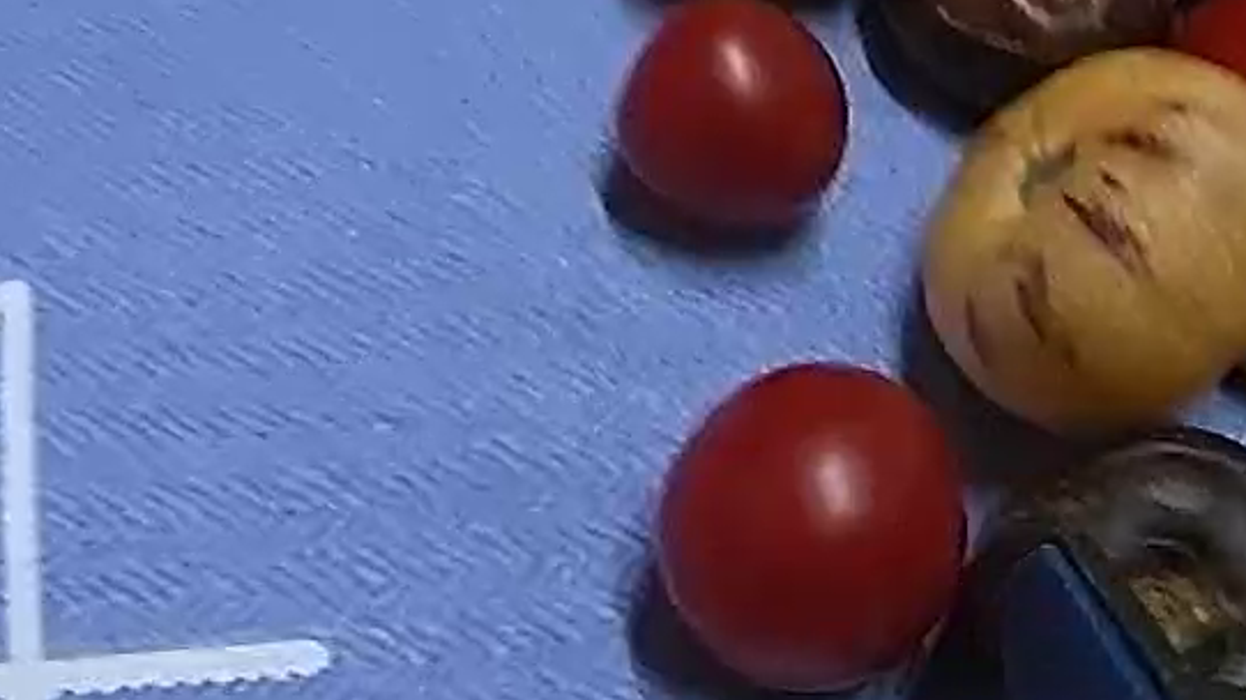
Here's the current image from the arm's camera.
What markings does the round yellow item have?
Dark brown streaks
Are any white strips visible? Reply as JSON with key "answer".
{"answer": "yes"}
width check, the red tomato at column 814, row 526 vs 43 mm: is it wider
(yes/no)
No.
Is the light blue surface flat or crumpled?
Lying flat
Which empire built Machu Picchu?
Machu Picchu was built by the Inca Empire.
